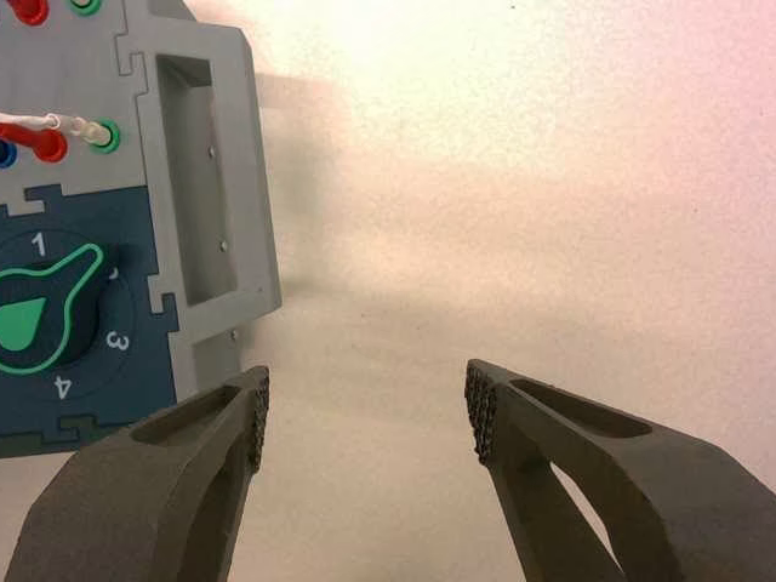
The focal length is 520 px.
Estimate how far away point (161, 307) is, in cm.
21.6
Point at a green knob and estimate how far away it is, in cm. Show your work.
Location: (36, 315)
Edge pixels: (30, 269), (60, 362)
Size in the image = sqrt((60 - 30)^2 + (362 - 269)^2) = 98 px
Physical size: about 4.0 cm
Distance = focal length * physical size / size in the image = 520 * 4.0 / 98 = 21.2 cm
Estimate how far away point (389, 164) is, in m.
0.29
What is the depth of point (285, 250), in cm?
30.0
